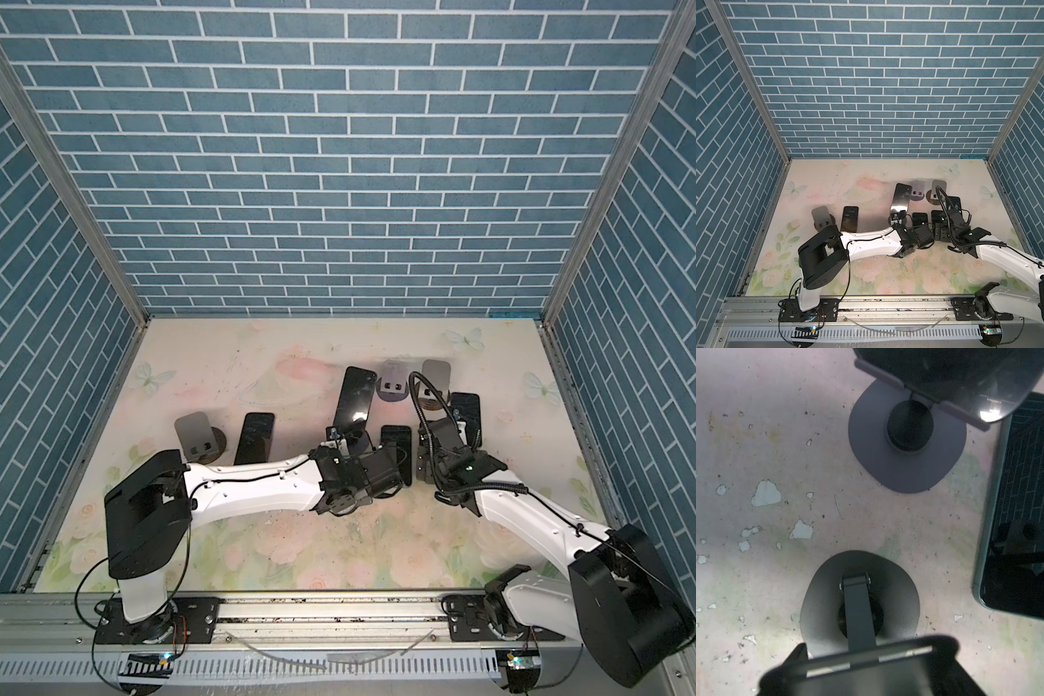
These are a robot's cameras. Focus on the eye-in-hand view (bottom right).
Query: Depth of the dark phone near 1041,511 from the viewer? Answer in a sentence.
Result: The dark phone near 1041,511 is at a depth of 14.4 cm.
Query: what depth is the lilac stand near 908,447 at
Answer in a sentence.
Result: The camera sees the lilac stand near 908,447 at a depth of 14.5 cm.
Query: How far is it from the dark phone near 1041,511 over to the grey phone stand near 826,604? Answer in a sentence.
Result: The grey phone stand near 826,604 lies at a distance from the dark phone near 1041,511 of about 16.8 cm.
